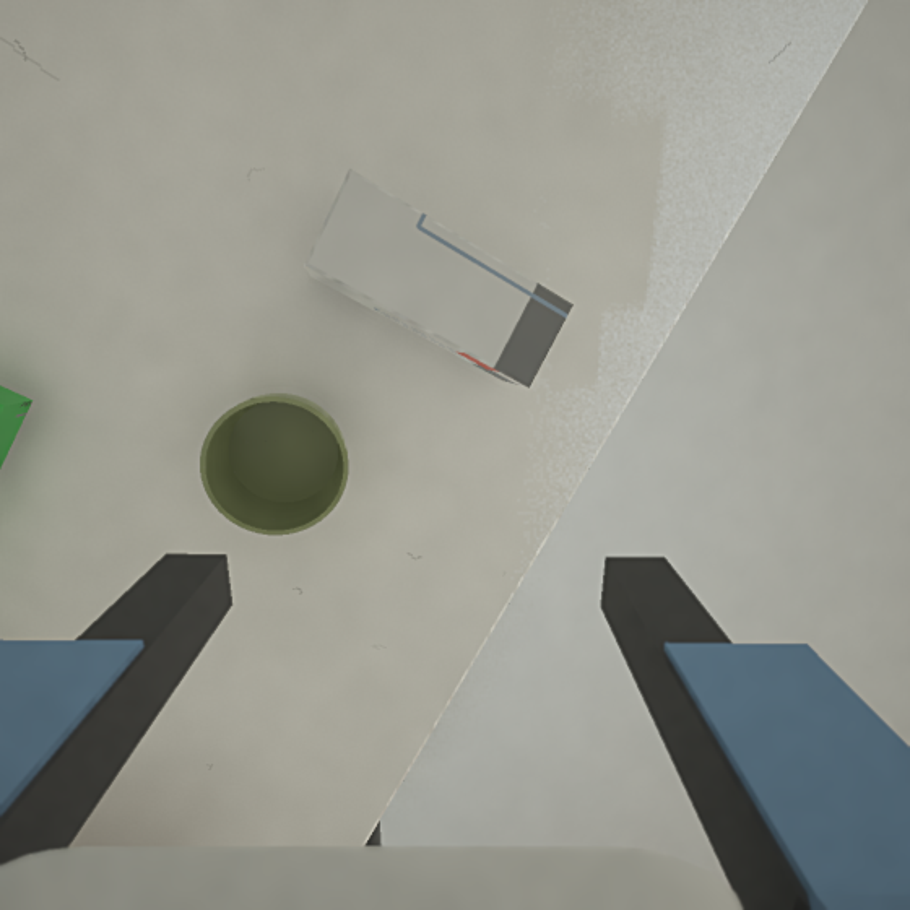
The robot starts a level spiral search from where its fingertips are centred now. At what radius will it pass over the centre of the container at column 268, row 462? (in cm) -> 3.8 centimeters
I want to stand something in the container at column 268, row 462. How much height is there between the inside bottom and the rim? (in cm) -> 2.0 centimeters
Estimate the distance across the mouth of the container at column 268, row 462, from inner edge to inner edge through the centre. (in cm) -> 3.4 centimeters
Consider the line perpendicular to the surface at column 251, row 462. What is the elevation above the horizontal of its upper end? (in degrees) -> 90°
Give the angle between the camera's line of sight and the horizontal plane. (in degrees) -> 74°
